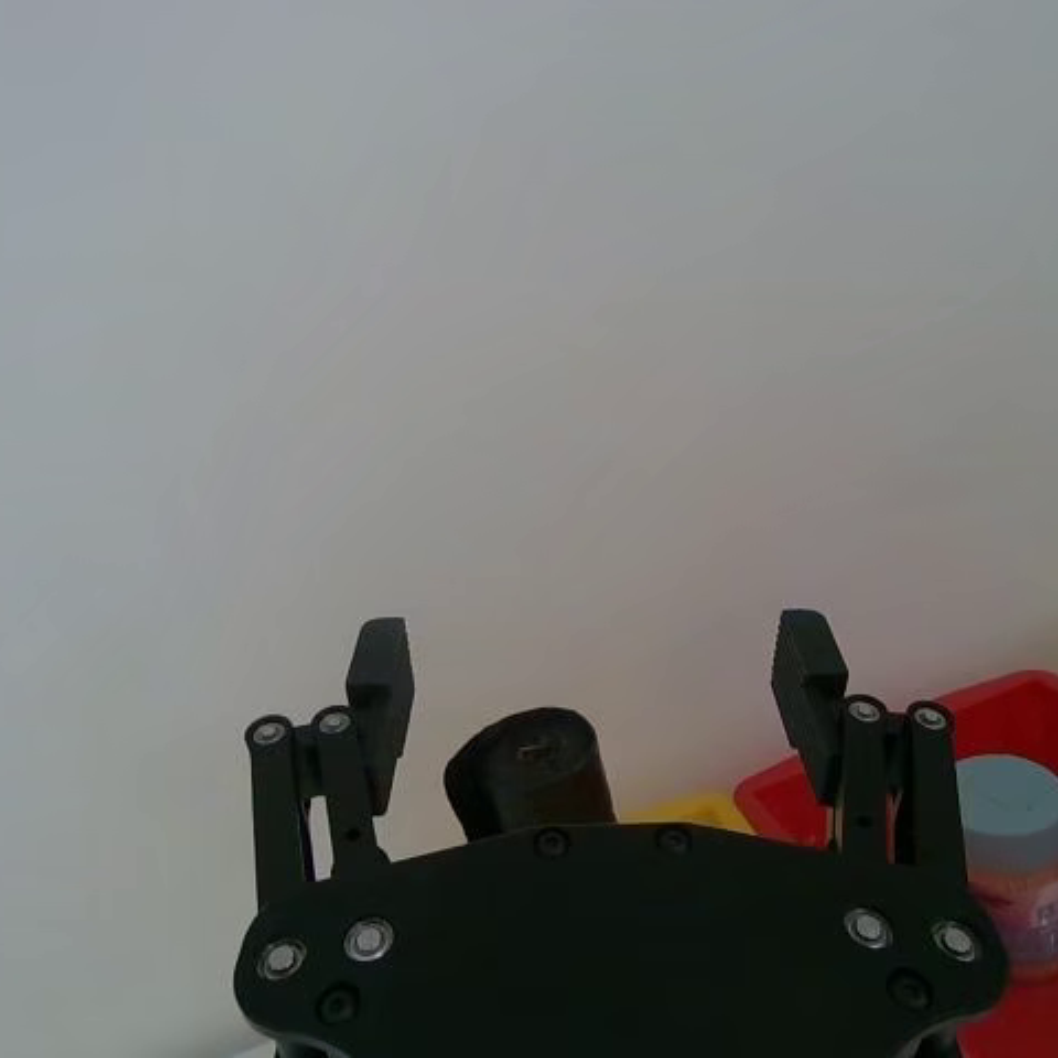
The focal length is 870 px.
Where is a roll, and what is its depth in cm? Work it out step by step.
Location: (530, 772)
Opposite edges: (443, 783), (601, 761)
Size in pixels = √((601 - 443)² + (783 - 761)²) = 160 px
Actual size ≈ 5.7 cm
Distance = focal length × actual size / size in pixels = 870 × 5.7 / 160 = 31.0 cm
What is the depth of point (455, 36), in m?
0.32
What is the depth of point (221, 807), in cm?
38.5
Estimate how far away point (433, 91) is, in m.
0.33
